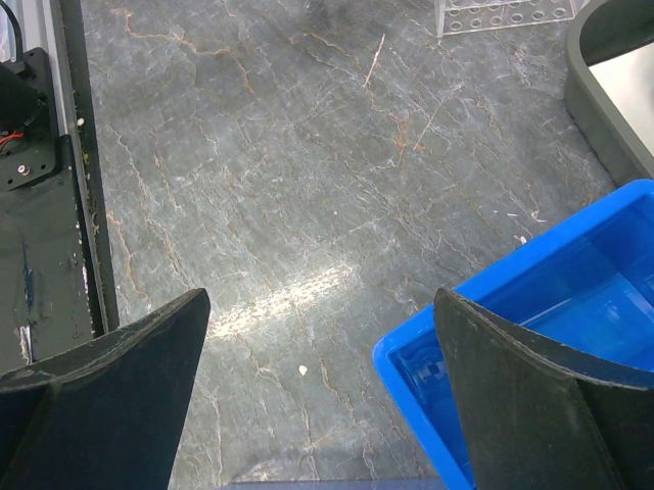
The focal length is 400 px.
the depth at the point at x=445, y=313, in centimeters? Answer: Roughly 13.8 cm
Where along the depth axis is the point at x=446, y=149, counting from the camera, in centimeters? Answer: Roughly 35.7 cm
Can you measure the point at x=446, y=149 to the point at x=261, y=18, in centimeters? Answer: Roughly 27.1 cm
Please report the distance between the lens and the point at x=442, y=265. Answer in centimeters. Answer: Roughly 32.3 cm
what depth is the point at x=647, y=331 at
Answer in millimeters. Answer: Roughly 275 mm
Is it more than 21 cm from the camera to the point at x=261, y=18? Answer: Yes
